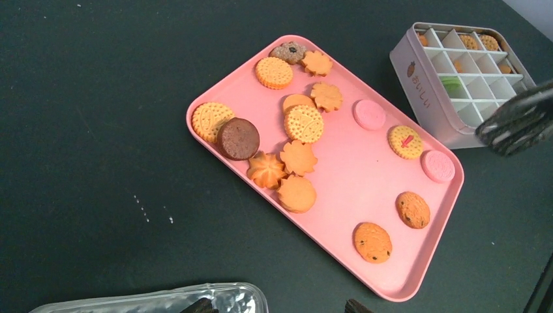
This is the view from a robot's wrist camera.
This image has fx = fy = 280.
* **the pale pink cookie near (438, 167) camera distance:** 0.362 meters
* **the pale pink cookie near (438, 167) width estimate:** 0.046 meters
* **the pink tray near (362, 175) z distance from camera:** 0.335 meters
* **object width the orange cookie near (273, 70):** 0.047 meters
